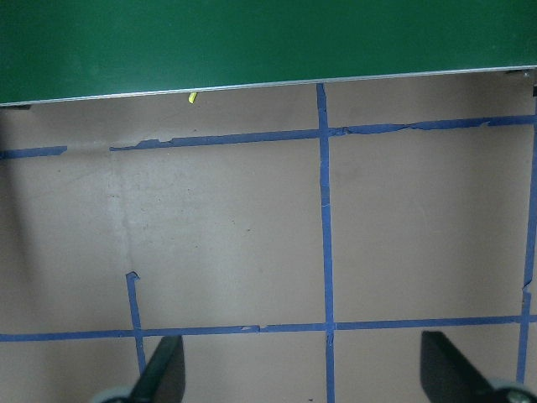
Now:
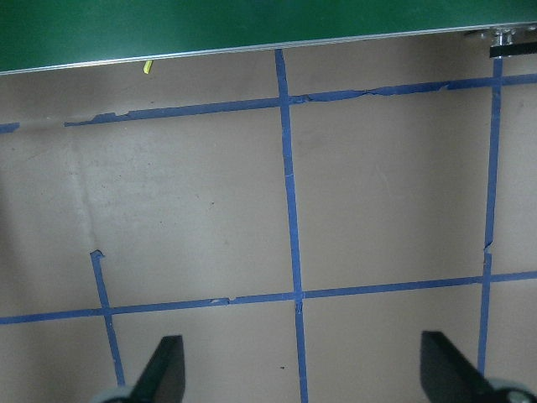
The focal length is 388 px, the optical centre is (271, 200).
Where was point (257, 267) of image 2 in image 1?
[289, 296]
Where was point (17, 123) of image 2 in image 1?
[64, 147]
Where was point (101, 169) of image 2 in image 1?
[142, 193]
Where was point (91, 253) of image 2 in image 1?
[126, 275]
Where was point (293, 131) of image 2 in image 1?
[331, 162]
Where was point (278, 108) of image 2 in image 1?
[317, 139]
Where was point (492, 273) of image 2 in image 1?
[531, 313]
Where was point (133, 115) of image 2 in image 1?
[176, 142]
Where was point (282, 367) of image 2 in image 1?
[310, 399]
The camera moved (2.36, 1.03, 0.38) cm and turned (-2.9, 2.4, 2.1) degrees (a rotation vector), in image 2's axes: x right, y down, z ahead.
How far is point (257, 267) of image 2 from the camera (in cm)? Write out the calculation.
Match in image 1: (289, 296)
Lens distortion: small
With the camera's turn undone = (289, 296) rotated by (2.9, -2.4, -2.1) degrees = (276, 275)
Shift in x = 276 - 257 = 19 px
Pixels from centre = 276 - 271 = 5 px
Depth = (focal length * move right - pixels from centre * move ahead) / shift = (388 * 2.36 - 5 * 0.38) / 19 = (915.68 - 1.9) / 19 = 913.78 / 19 = 48.1 cm
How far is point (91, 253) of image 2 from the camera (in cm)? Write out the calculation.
Match in image 1: (126, 275)
Lens distortion: small
With the camera's turn undone = (126, 275) rotated by (2.9, -2.4, -2.1) degrees = (111, 261)
Shift in x = 111 - 91 = 20 px
Pixels from centre = 111 - 271 = -160 px
Depth = (focal length * move right - pixels from centre * move ahead) / shift = (388 * 2.36 - (-160) * 0.38) / 20 = (915.68 - (-60.8)) / 20 = 976.48 / 20 = 48.8 cm
